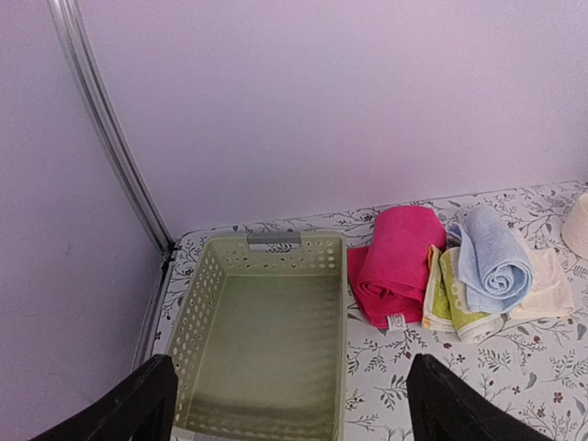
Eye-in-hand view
Left/right offset of the white care label located at (397, 322) with respect to the end effector in centimetres?
14.5 cm to the right
Checking alignment with the light blue towel located at (494, 266): does the arm go left or right?
right
What is the lateral distance, with direction, from the gripper tips to the hot pink towel located at (389, 270) in centimetres?
13.1 cm to the right
How much distance separates the camera from the white care label located at (397, 322) in centimetres?
39.7 cm
